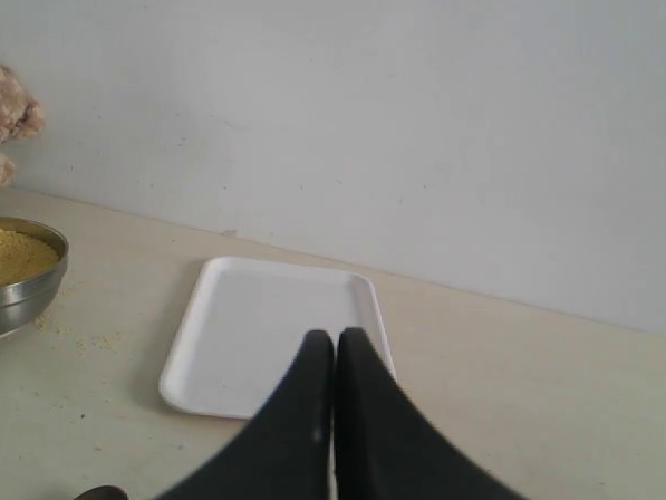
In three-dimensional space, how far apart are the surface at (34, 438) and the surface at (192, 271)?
266 mm
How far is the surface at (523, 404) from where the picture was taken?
509 mm
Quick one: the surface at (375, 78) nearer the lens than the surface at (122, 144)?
Yes
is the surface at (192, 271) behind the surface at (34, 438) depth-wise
Yes
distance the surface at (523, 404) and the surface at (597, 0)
394 mm
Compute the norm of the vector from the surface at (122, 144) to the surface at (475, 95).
437 mm
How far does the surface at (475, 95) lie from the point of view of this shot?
589 mm
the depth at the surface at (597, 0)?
528 mm
